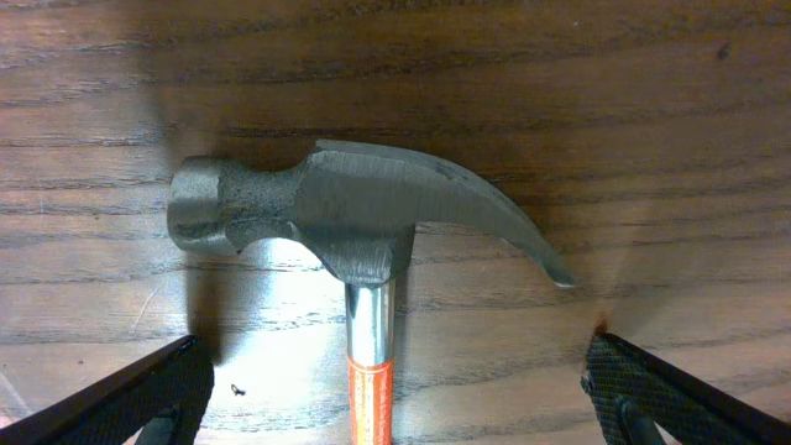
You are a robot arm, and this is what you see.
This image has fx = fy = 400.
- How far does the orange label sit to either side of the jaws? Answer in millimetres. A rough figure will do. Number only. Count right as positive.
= -4
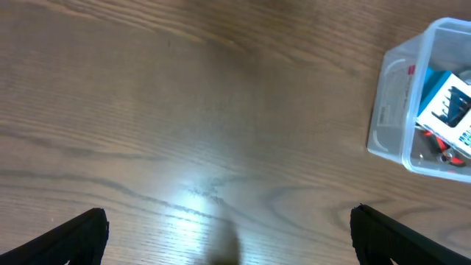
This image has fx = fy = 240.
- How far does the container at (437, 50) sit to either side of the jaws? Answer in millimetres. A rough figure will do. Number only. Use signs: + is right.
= 294
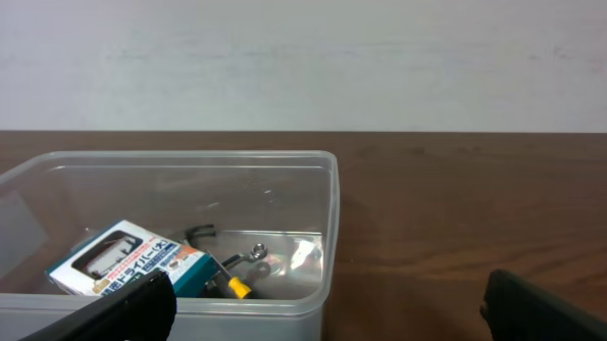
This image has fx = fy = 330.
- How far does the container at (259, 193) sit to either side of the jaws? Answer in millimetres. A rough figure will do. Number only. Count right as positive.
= -71
